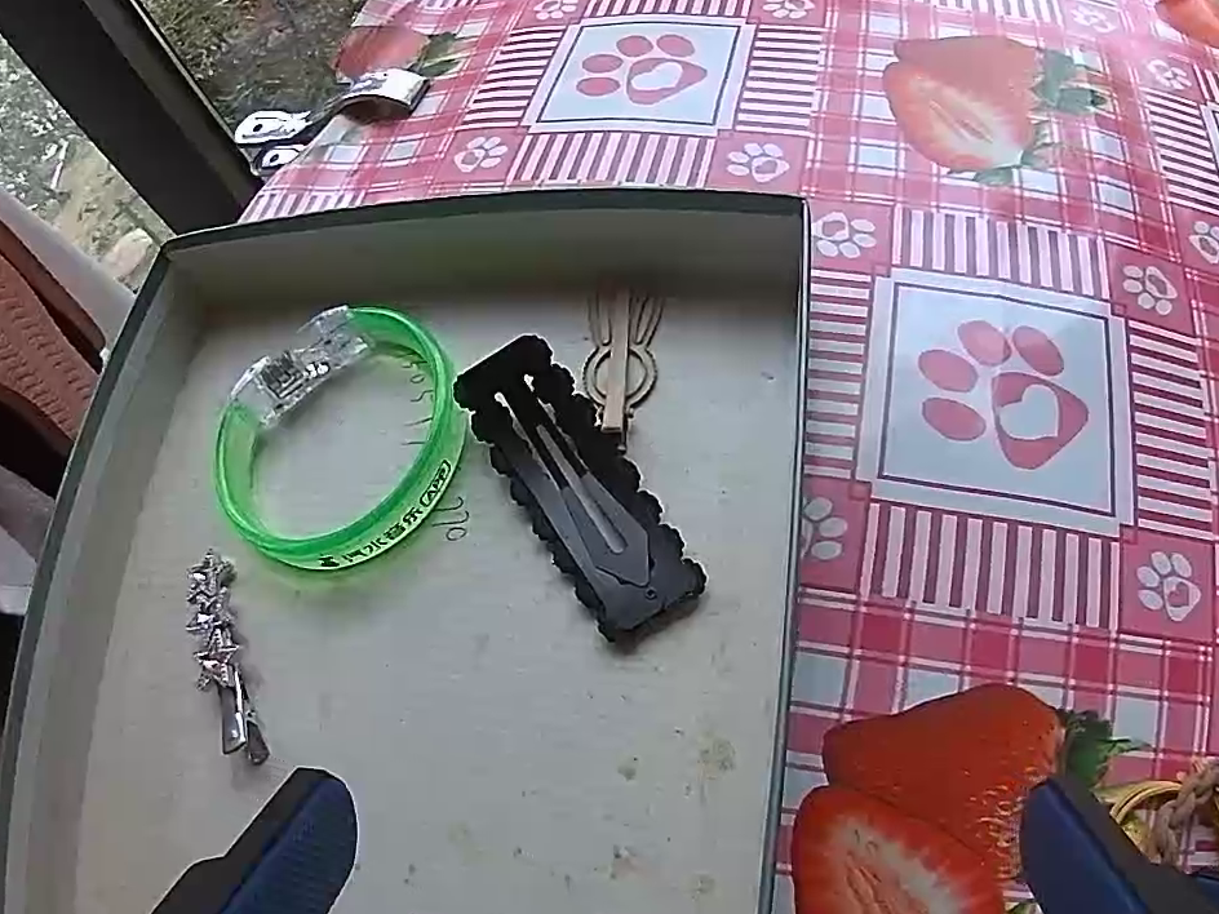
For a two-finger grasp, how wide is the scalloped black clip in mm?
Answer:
29
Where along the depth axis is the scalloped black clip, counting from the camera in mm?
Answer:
196
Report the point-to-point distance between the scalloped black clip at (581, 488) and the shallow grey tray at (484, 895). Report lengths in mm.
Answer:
102
